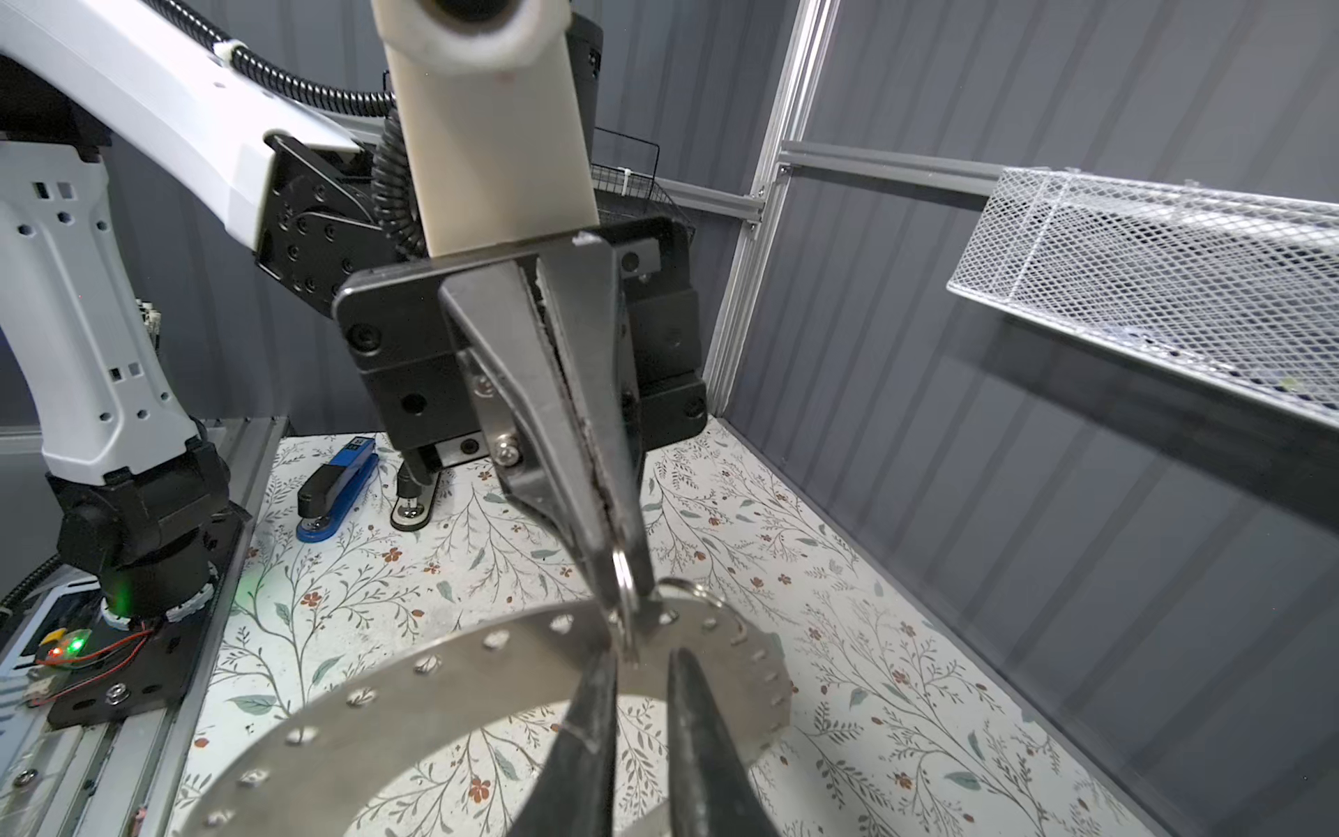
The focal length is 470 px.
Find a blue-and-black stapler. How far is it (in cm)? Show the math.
Location: (337, 492)
Edge pixels: (299, 538), (366, 437)
Apparent size = √((366 − 299)² + (538 − 437)²) = 121 px
Actual size ≈ 14.0 cm
Depth = focal length × actual size / apparent size = 470 × 14.0 / 121 = 54.4 cm
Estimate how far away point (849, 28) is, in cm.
68.5
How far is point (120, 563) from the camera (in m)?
0.342
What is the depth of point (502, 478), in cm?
13.4
